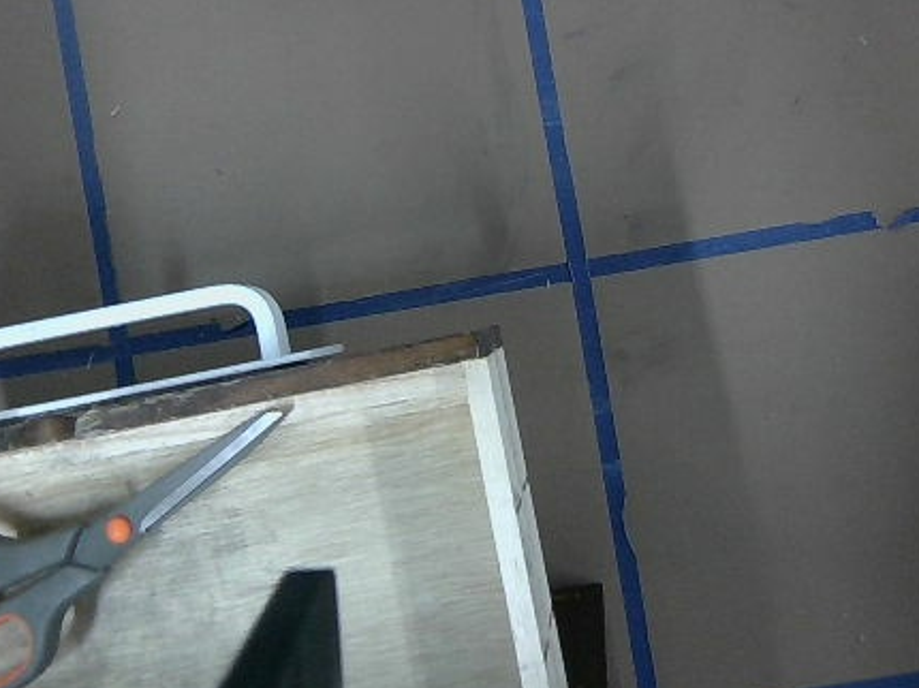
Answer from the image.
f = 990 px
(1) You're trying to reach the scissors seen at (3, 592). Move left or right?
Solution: left
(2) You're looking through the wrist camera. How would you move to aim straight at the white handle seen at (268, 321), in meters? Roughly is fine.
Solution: 0.12 m to the left, then 0.00 m up
